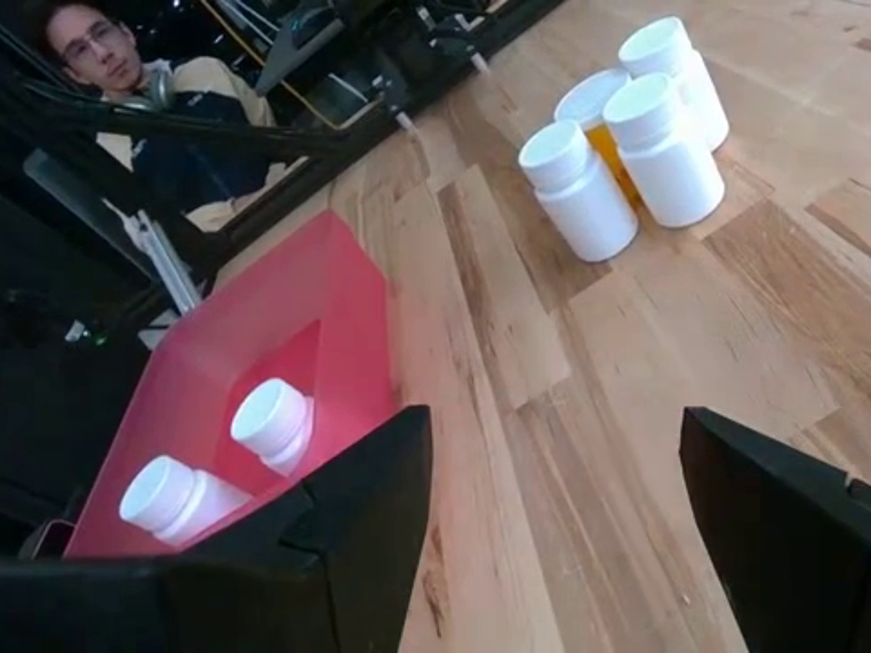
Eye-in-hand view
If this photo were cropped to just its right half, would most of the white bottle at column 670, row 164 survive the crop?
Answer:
Yes.
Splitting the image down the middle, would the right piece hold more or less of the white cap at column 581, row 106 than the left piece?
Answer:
More.
